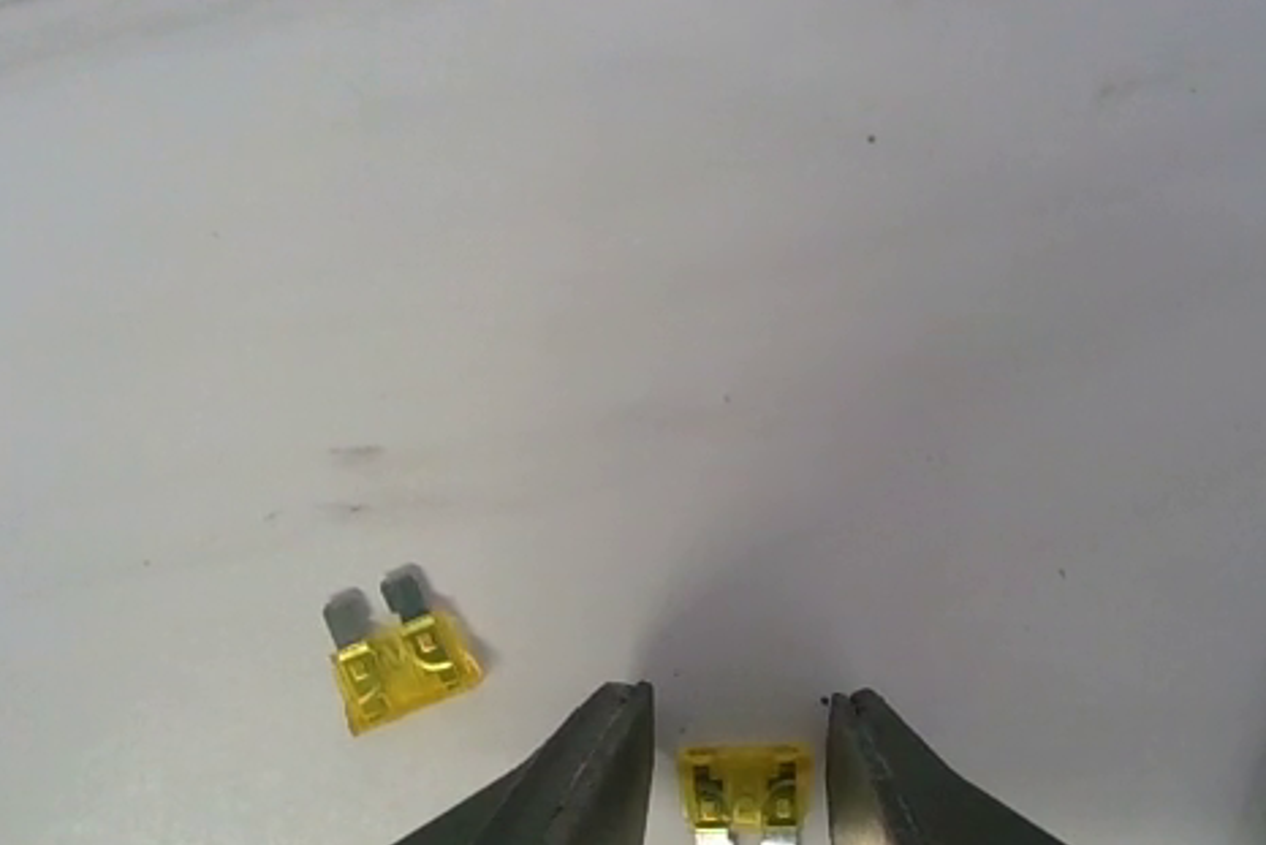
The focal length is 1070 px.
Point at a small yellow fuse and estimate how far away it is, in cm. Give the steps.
Position in the image: (408, 667)
Opposite edges: (335, 669), (456, 621)
Apparent size = sqrt((456 - 335)^2 + (669 - 621)^2) = 130 px
Physical size ≈ 1.9 cm
Depth = focal length * physical size / apparent size = 1070 * 1.9 / 130 = 15.6 cm
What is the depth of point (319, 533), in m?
0.15
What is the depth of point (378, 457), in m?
0.15
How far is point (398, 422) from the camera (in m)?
0.15
